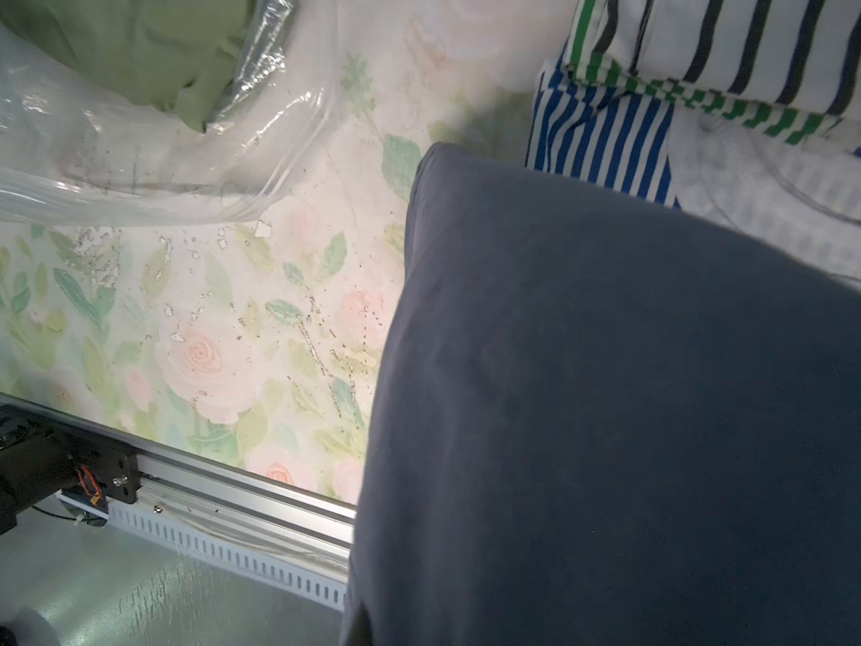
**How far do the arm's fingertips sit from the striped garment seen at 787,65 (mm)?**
around 212 mm

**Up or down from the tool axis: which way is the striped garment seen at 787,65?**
up

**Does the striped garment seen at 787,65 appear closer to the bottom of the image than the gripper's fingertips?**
no

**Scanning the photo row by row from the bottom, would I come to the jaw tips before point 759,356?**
yes

